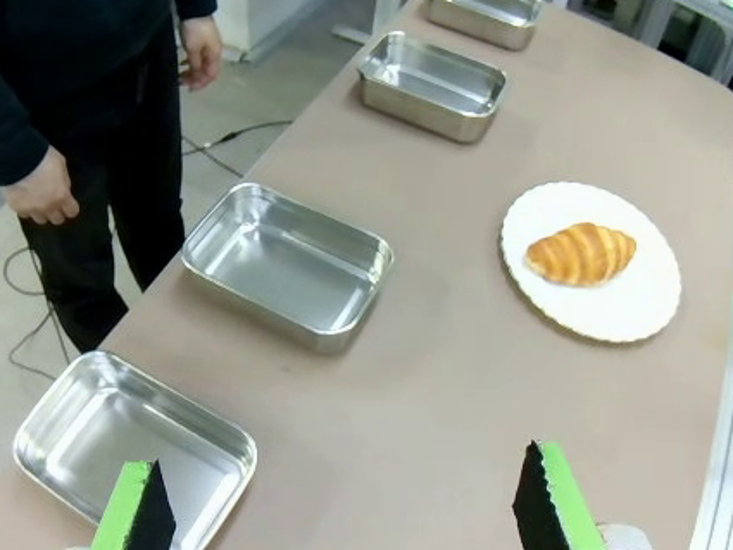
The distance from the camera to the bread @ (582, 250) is 656 mm.
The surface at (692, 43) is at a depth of 2197 mm.
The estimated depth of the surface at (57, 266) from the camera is 1018 mm.
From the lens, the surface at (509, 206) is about 737 mm away.
